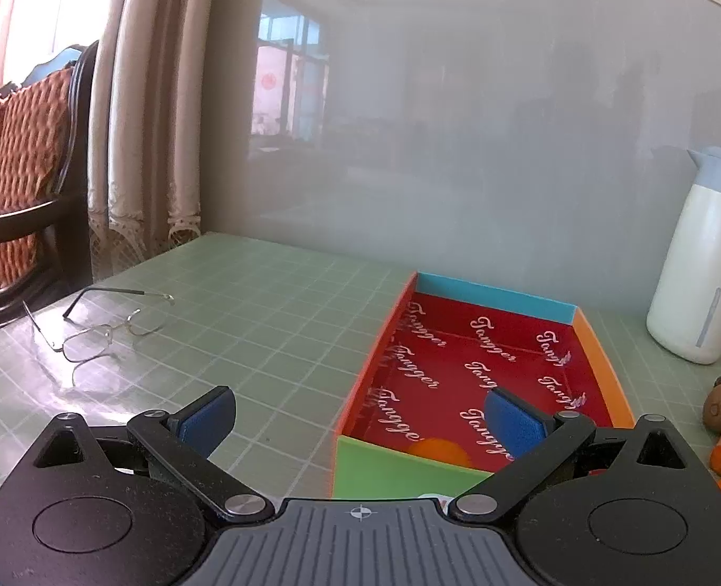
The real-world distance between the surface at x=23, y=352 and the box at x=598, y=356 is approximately 48.8cm.
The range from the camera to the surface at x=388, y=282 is 49.2cm.
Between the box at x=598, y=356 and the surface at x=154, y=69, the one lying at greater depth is the surface at x=154, y=69.
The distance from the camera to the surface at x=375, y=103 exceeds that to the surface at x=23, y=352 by 26.7cm.
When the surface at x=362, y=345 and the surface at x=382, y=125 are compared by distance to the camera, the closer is the surface at x=362, y=345.
